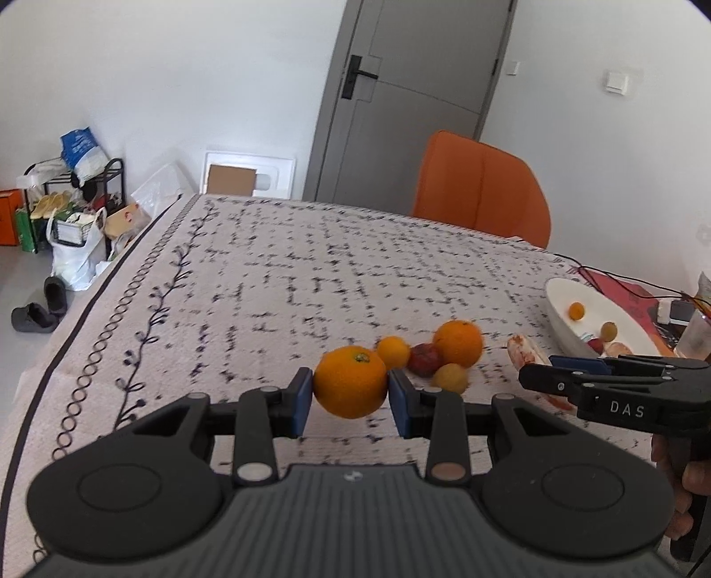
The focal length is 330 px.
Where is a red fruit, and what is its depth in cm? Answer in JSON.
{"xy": [425, 360], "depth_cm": 23.2}
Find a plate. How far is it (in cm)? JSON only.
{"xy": [561, 291], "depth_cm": 37.5}
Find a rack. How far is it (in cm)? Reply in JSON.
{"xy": [114, 169], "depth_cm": 129.6}
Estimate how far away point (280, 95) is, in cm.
135.5
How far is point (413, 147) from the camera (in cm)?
161.3
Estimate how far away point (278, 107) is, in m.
1.390
